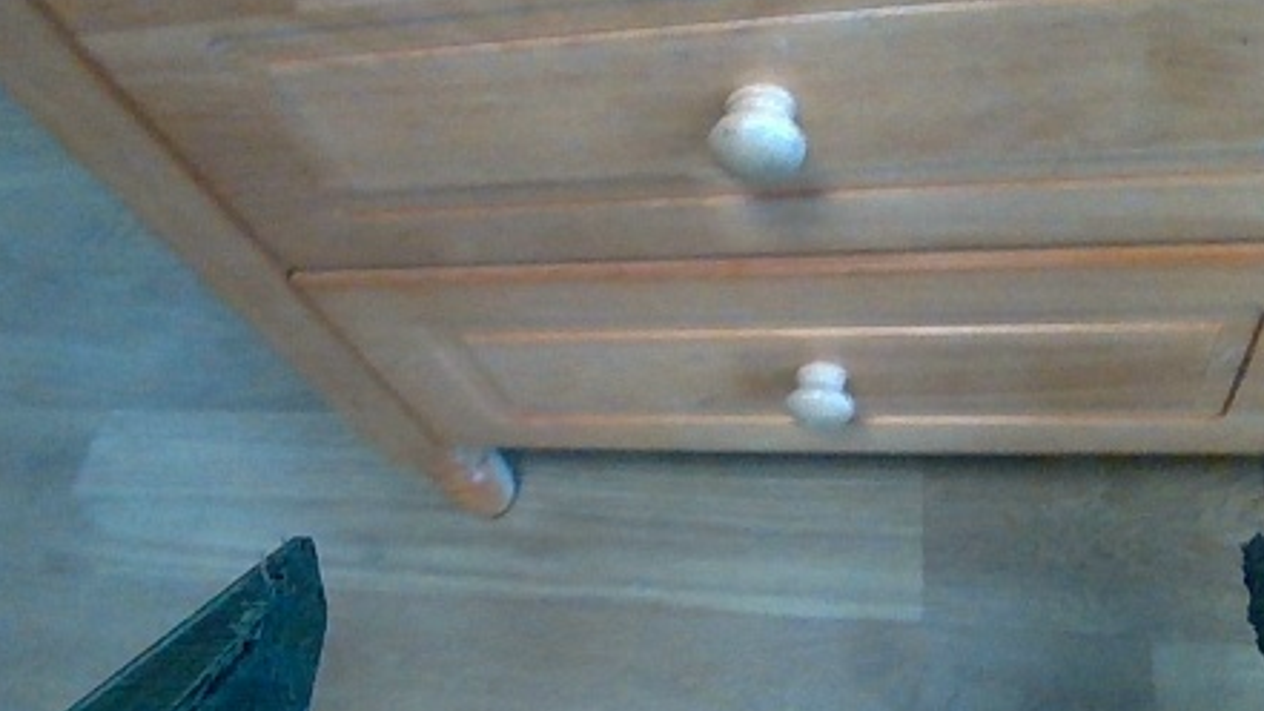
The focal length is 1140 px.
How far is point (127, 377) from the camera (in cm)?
76.4
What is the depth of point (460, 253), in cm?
38.4
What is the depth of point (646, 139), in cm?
31.7
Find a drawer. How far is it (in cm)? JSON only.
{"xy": [1142, 348], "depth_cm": 38.7}
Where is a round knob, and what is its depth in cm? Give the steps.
Pixel: (760, 141)
Endpoints: (743, 87), (767, 178)
Size in the image = sqrt((767 - 743)^2 + (178 - 87)^2) = 94 px
Physical size: about 2.4 cm
Depth = focal length * physical size / size in the image = 1140 * 2.4 / 94 = 29.1 cm
